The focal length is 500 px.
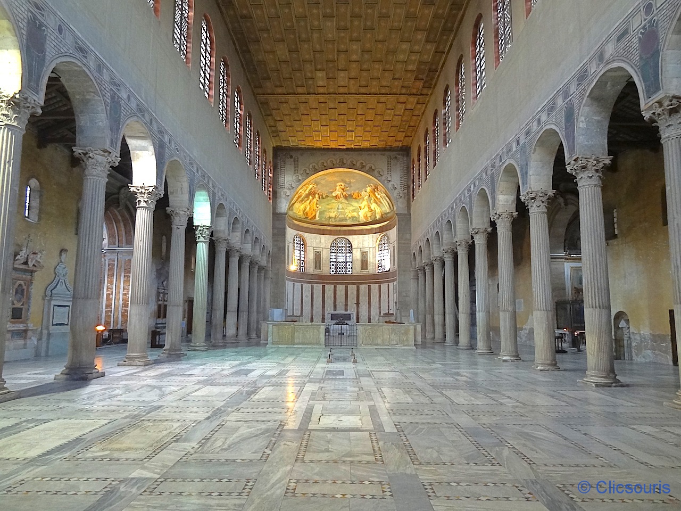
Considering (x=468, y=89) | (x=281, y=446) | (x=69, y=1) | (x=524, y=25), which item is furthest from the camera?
(x=468, y=89)

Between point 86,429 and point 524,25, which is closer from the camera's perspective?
point 86,429

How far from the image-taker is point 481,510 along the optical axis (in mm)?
4000

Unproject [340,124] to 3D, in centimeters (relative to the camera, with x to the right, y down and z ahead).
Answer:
(-2, -924, 3509)

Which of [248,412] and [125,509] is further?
[248,412]

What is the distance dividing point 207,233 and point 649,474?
2005 cm

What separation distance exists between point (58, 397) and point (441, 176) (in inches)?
890

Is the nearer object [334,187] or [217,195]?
[217,195]

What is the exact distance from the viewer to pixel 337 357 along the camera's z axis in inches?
736

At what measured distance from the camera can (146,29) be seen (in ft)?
48.2

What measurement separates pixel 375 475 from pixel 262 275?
31.9 metres

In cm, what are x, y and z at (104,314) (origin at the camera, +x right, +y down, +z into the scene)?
(-1223, 307, 2570)

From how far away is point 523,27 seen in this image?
15.7 m

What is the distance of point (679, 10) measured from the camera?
27.6ft

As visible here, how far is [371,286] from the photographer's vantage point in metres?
46.3

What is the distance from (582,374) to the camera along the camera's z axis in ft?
43.6

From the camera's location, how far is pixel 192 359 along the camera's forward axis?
58.1ft

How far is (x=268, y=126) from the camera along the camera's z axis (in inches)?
1415

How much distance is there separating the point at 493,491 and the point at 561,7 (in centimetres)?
1290

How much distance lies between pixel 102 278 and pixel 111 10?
53.8 feet

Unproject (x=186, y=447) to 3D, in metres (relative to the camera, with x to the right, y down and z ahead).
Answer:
(-1.82, 2.26, 5.85)

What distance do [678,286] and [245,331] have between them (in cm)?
2419

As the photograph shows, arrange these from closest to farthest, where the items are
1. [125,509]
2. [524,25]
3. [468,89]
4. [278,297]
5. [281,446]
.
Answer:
[125,509], [281,446], [524,25], [468,89], [278,297]
